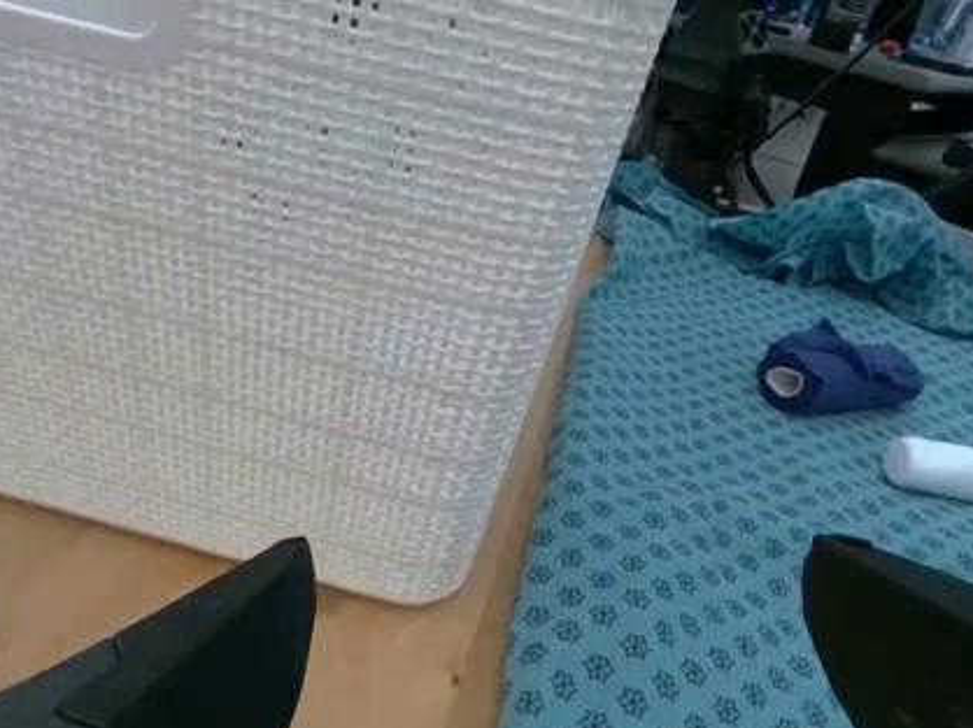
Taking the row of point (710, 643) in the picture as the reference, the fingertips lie above it.
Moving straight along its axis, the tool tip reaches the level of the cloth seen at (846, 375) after 31.8 centimeters.
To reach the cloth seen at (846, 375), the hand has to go right.
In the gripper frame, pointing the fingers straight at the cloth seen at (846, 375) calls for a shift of 19.6 centimeters right and 6.3 centimeters down.
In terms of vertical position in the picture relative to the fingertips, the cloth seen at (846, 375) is further up.
